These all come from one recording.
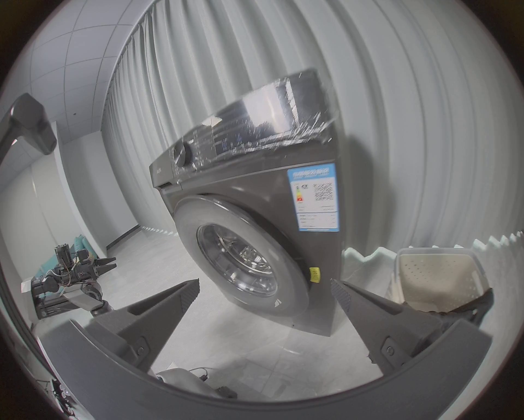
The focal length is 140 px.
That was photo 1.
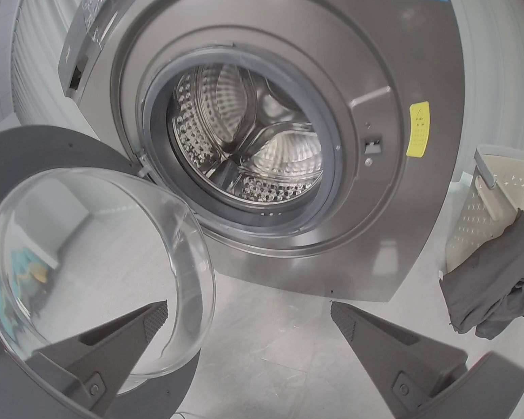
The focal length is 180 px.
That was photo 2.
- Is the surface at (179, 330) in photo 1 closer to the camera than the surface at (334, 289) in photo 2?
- No.
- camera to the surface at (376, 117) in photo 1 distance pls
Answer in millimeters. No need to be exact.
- 444 millimeters.
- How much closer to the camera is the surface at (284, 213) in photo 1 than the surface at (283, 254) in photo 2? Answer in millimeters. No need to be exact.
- 129 millimeters.
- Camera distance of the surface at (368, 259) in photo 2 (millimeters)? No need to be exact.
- 290 millimeters.
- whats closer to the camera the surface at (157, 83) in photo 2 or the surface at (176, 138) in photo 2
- The surface at (157, 83) in photo 2.
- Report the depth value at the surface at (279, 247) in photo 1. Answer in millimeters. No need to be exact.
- 239 millimeters.
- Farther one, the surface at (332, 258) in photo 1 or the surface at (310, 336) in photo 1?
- The surface at (310, 336) in photo 1.
